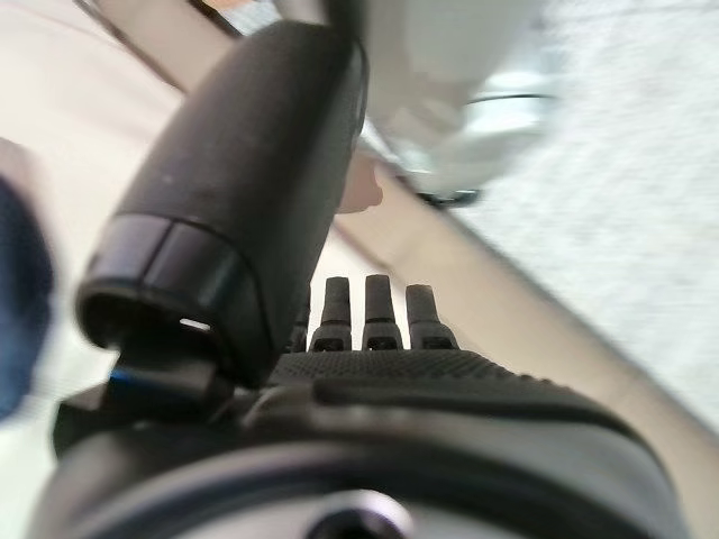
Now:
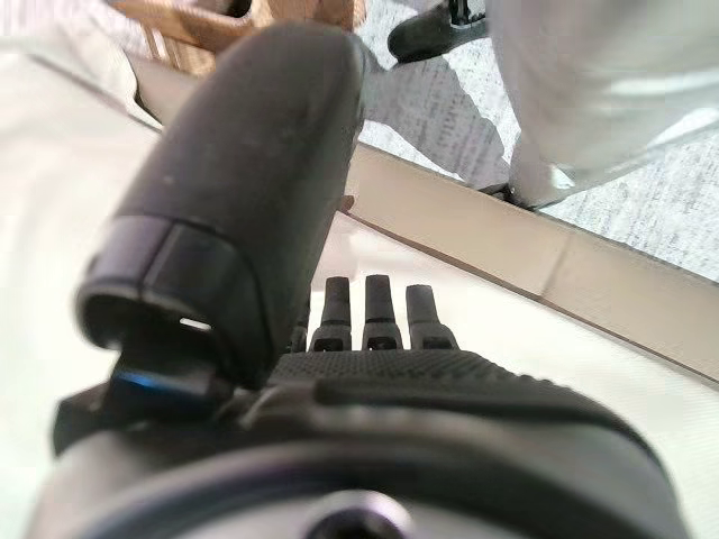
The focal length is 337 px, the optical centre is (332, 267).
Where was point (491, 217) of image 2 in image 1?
[380, 180]
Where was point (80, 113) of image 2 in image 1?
out of view
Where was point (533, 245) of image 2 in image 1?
[405, 214]
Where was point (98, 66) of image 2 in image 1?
out of view
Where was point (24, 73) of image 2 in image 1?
out of view
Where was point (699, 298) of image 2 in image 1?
[531, 295]
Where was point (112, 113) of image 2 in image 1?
out of view
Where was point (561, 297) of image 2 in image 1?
[413, 264]
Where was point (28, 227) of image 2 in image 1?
out of view
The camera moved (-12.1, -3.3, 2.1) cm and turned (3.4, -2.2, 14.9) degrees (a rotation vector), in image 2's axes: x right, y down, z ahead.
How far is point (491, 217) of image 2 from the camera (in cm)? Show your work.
In image 1: (380, 180)
Lens distortion: small
Corrected for the turn = (380, 180) rotated by (-3.4, 2.2, -14.9) degrees = (371, 190)
Parallax in x = 371 − 491 = -120 px
Pixels from centre = 371 − 332 = 39 px
Depth = (focal length × move right − pixels from centre × move ahead) / parallax = (337 × (-12.1) − 39 × 2.1) / (-120) = (-4077.7 − 81.9) / (-120) = -4159.6 / (-120) = 34.7 cm
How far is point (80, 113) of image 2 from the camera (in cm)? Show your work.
In image 1: out of view, so can't triangulate
Depth ≈ 39.5 cm
